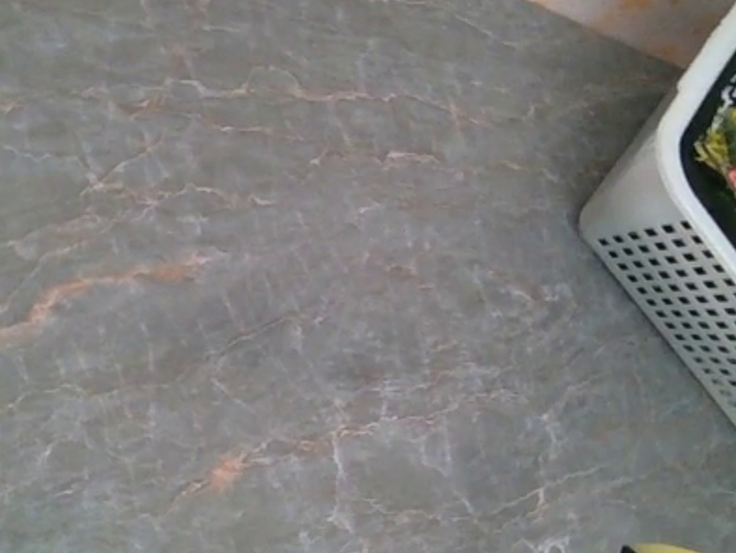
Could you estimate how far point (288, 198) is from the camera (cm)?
39.5 centimetres or so.
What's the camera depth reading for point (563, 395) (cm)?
Depth: 46.1 centimetres.
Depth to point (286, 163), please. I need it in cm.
The depth is 40.0 centimetres.
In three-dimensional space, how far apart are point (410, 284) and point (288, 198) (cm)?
8.5 centimetres
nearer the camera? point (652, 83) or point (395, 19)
Point (395, 19) is closer to the camera.
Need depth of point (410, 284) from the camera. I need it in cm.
It's roughly 42.2 centimetres from the lens.
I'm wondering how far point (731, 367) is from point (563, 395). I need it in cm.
Close to 10.8 centimetres.
